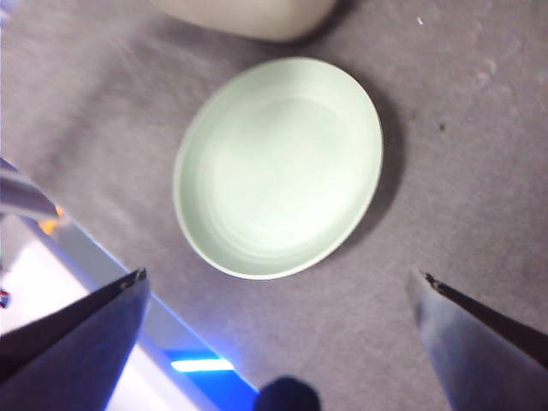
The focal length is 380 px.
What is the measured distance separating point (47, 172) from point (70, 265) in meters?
0.144

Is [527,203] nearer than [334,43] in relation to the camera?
Yes

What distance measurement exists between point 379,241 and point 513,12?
0.202 metres

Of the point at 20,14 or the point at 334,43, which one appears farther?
the point at 20,14

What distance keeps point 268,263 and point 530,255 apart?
0.615 feet

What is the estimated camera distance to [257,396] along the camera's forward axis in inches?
12.35

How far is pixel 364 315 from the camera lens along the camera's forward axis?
29.0 cm

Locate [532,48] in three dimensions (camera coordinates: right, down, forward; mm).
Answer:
(183, -114, 281)

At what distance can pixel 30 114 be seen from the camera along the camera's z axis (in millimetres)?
564

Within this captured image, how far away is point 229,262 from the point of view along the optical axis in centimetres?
33.3

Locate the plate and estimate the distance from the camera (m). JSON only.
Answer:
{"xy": [278, 167], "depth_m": 0.350}

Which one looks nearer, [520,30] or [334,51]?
[520,30]

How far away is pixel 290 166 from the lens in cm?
34.4

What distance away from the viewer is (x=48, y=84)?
562mm

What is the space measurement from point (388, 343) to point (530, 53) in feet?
0.768

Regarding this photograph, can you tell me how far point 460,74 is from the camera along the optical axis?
0.983 ft

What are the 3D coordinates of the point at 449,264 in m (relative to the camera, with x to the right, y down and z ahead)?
(0.118, 0.042, 0.272)

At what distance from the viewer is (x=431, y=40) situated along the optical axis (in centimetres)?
31.8
